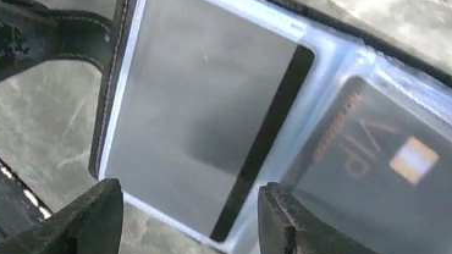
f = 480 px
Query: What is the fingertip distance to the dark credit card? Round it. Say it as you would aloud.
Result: Six centimetres
